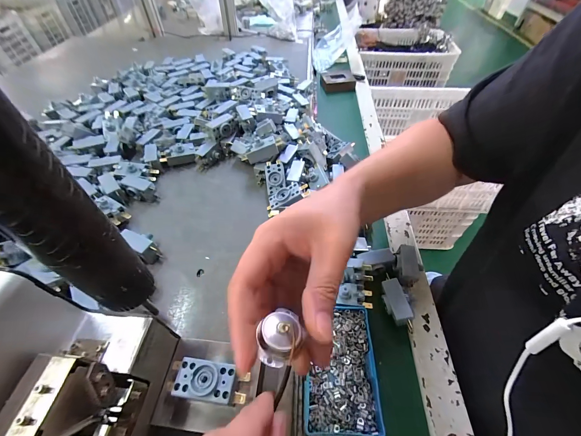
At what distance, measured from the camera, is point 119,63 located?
29.91 inches

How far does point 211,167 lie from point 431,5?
2.648 m

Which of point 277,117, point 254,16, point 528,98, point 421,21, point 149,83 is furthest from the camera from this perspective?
point 421,21

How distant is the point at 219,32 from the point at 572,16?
0.913 meters

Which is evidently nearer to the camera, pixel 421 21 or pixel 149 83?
pixel 149 83

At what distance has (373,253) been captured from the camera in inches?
13.36

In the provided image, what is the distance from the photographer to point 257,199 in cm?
38.9

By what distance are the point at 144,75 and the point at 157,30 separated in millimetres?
350

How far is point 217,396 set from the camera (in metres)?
0.204

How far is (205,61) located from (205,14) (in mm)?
280

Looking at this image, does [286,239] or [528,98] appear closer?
[286,239]

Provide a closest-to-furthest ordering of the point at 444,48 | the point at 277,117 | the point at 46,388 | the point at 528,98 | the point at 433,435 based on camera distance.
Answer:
the point at 46,388 < the point at 528,98 < the point at 433,435 < the point at 277,117 < the point at 444,48

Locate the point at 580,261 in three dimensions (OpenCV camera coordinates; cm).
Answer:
(20.1, 3.0, 18.1)

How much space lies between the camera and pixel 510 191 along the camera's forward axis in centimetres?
27.1

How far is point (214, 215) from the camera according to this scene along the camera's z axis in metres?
0.373

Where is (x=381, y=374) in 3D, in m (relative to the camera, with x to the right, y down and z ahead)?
(0.097, 0.168, 0.281)

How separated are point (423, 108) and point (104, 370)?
1.188 metres

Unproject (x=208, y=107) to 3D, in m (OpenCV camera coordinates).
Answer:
(-0.162, -0.218, 0.514)

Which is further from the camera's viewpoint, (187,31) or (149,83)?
(187,31)

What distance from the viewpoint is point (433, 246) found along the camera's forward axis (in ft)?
3.819

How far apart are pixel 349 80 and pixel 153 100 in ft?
1.515

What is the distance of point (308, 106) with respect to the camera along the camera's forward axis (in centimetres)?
51.9

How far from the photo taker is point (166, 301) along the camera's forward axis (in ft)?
0.979
